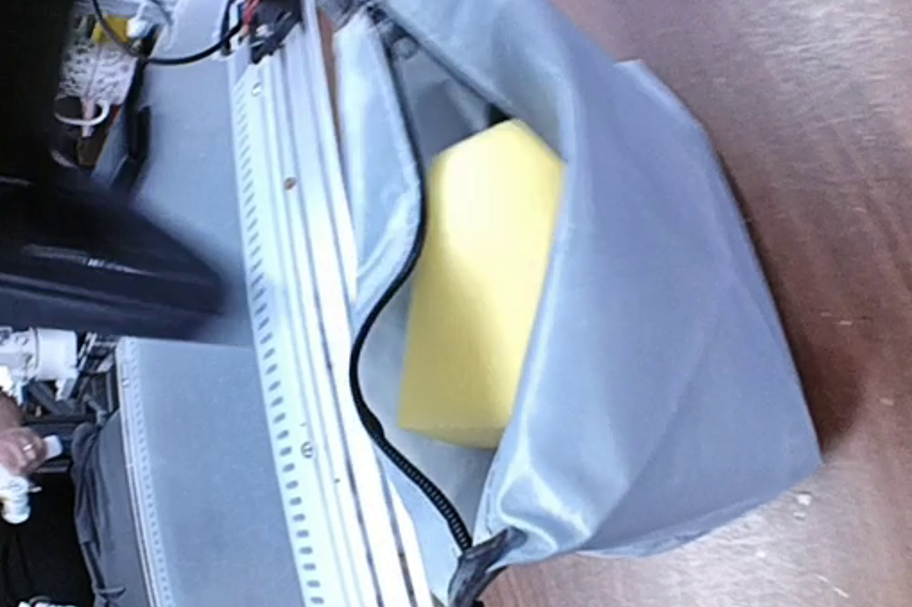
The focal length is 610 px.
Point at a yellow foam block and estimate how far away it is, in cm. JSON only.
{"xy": [497, 185], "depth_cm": 13.5}
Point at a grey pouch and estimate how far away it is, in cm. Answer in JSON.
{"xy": [660, 421], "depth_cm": 9.9}
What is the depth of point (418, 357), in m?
0.14
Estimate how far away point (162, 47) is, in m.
0.69
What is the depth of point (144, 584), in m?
0.69
